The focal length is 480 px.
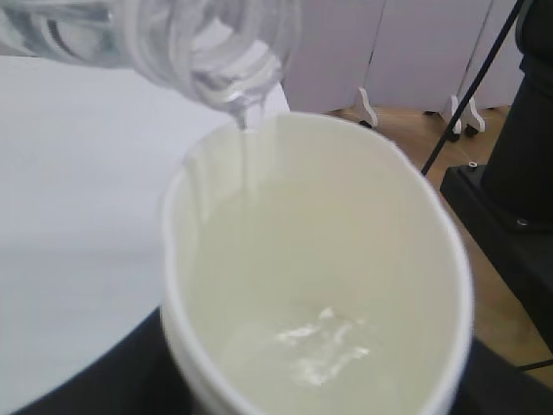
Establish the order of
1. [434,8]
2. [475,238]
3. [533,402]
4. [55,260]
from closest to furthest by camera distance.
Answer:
1. [533,402]
2. [55,260]
3. [475,238]
4. [434,8]

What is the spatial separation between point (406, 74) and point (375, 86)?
5.40 inches

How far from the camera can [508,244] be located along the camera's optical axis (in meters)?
0.329

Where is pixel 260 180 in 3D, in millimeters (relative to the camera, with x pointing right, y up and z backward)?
(-4, 7, -123)

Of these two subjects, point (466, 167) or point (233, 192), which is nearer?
point (233, 192)

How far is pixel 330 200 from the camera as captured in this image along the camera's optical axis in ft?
0.398

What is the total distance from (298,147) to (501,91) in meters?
2.427

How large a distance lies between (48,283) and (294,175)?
204 millimetres

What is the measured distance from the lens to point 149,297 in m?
0.271

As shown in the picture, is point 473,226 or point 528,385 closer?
point 528,385

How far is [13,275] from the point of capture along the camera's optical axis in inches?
10.77

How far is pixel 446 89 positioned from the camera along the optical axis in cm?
209.4

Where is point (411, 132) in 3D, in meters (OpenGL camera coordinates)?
(0.575, 0.319, -2.029)

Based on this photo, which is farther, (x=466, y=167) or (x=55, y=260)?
(x=466, y=167)

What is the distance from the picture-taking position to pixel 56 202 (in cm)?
32.4

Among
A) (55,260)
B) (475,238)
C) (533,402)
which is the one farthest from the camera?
(475,238)

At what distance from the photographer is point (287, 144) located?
12.0 centimetres

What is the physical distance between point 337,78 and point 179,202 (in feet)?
6.252

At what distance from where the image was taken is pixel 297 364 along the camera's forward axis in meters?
0.131

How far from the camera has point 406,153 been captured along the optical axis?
1895 millimetres

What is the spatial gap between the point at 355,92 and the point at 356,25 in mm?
284

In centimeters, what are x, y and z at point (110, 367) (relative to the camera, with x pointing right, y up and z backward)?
(-2.8, -2.7, -8.4)

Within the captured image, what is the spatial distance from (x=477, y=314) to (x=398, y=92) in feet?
3.633
